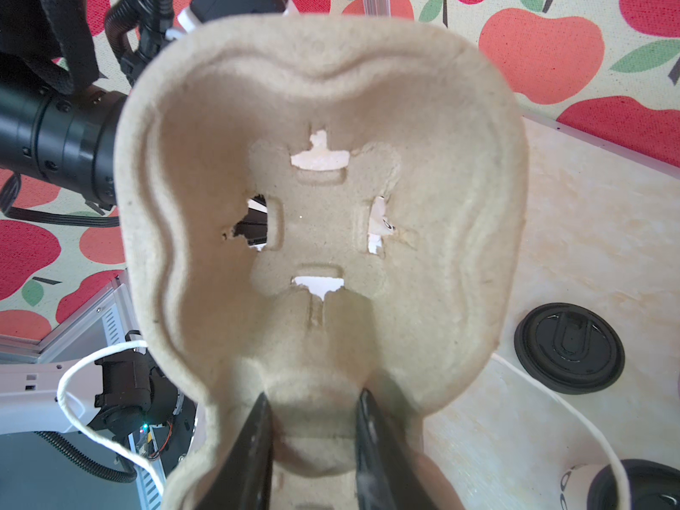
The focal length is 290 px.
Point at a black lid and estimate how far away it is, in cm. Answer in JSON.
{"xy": [568, 344], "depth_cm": 30.7}
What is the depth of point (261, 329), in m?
0.110
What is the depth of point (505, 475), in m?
0.309
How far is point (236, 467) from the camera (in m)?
0.065
